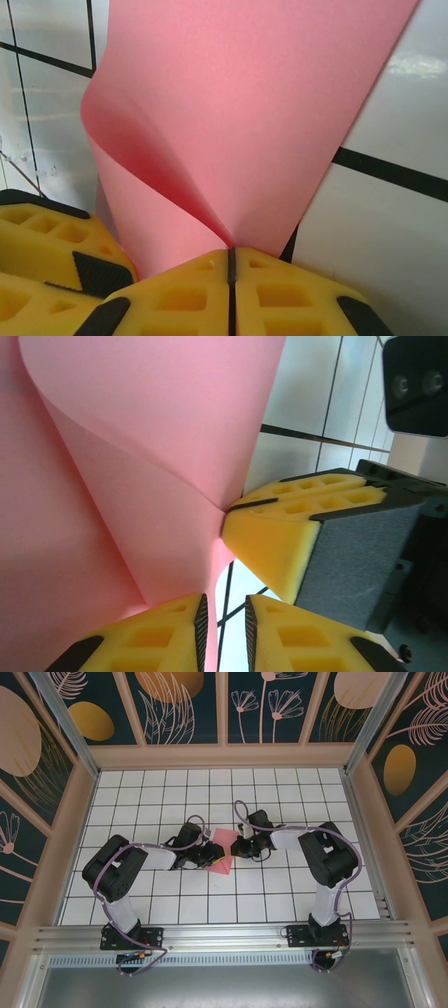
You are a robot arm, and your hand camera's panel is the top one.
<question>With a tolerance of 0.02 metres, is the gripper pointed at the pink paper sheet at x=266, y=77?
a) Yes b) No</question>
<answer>b</answer>
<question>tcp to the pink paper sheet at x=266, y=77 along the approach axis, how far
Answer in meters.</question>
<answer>0.006 metres</answer>
